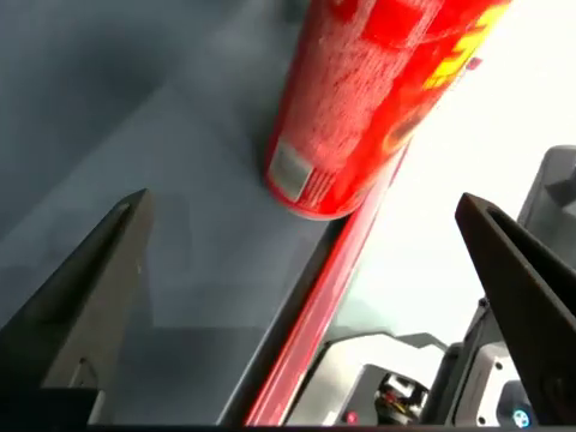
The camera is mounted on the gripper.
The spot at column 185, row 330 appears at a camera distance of 7.3 inches.
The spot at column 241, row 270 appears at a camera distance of 8.1 inches.
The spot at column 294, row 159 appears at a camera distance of 7.7 inches.
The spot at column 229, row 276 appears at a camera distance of 8.0 inches.
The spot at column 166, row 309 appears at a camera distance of 7.4 inches.
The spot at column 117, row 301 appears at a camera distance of 3.7 inches.
